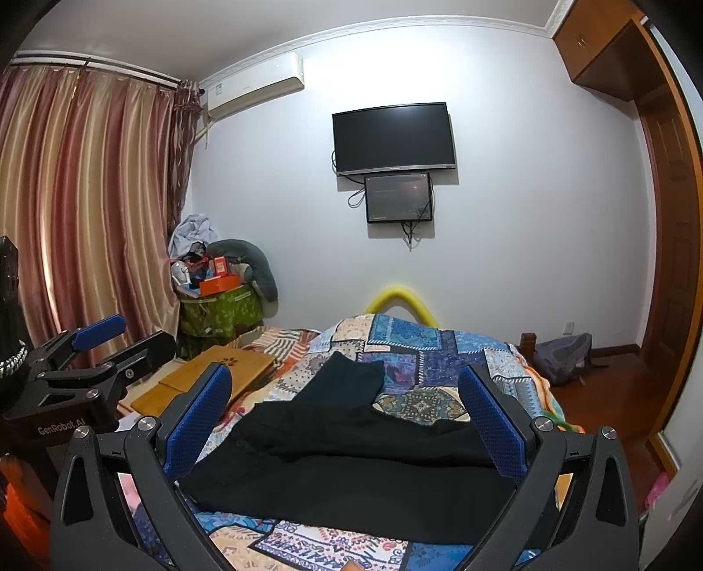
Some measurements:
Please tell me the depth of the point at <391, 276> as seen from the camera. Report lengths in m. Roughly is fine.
1.7
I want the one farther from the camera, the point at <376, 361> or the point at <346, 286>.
point at <346, 286>
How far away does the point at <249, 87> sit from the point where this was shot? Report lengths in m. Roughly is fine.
1.5
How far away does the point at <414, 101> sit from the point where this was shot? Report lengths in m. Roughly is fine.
1.4
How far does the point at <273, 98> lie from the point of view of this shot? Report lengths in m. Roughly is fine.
1.7
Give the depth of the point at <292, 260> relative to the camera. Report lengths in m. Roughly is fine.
1.9
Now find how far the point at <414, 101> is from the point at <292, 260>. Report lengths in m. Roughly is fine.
1.4
